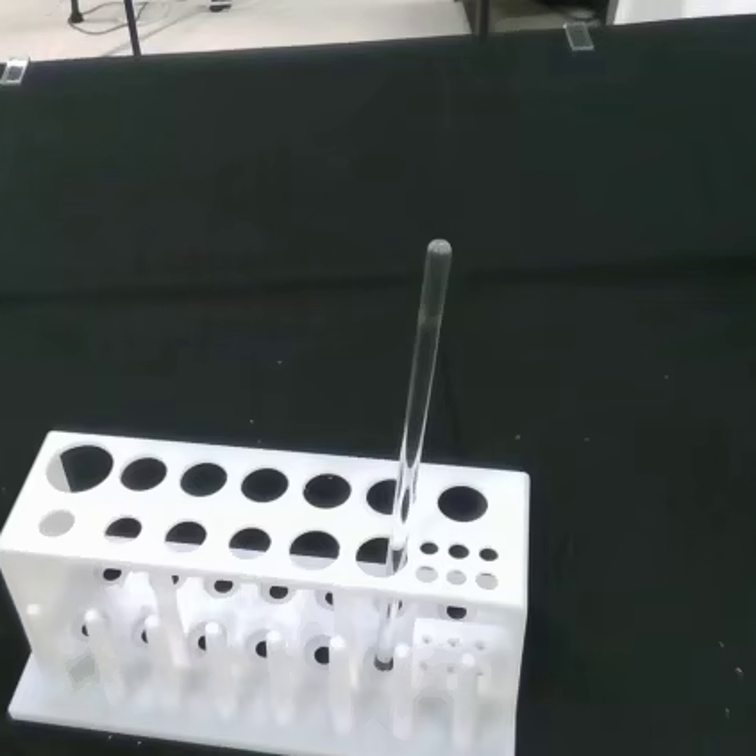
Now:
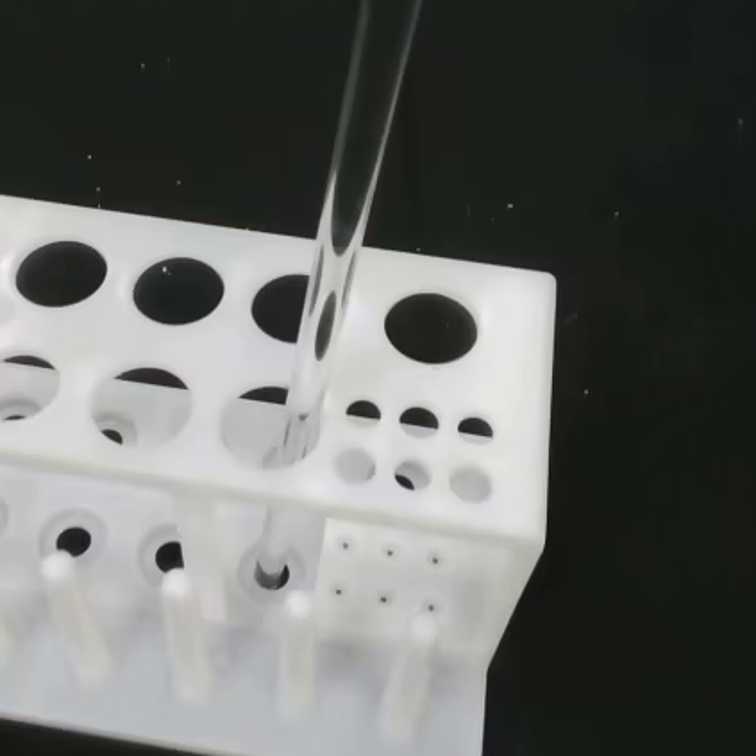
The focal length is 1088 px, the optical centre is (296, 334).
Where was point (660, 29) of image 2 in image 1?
[609, 319]
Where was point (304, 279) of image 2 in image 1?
[394, 481]
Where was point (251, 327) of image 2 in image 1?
[367, 508]
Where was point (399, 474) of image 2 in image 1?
[449, 578]
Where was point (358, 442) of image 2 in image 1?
[427, 563]
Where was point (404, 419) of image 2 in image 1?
[451, 550]
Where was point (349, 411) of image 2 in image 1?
[421, 548]
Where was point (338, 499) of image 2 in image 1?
[418, 590]
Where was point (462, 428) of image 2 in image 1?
[481, 553]
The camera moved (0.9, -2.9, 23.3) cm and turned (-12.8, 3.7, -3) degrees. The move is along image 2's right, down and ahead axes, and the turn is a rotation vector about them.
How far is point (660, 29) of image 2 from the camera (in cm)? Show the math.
Match in image 1: (609, 319)
Lens distortion: small
Corrected for the turn = (609, 319) rotated by (12.8, -3.7, 3) degrees = (548, 88)
Disparity in x = 548 - 660 = -112 px
Pixels from centre = 548 - 296 = 252 px
Depth = (focal length × move right - pixels from centre × move ahead) / disparity = (1088 × 0.9 - 252 × 23.3) / (-112) = (979.2 - 5871.6) / (-112) = -4892.4 / (-112) = 43.7 cm
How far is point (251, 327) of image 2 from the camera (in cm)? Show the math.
Match in image 1: (367, 508)
Lens distortion: small
Corrected for the turn = (367, 508) rotated by (12.8, -3.7, 3) degrees = (293, 265)
Disparity in y = 265 - 327 = -62 px
Pixels from centre = 265 - 334 = -69 px
Depth = (focal length × move down - pixels from centre × move ahead) / disparity = (1088 × (-2.9) - (-69) × 23.3) / (-62) = (-3155.2 - (-1607.7)) / (-62) = -1547.5 / (-62) = 25.0 cm
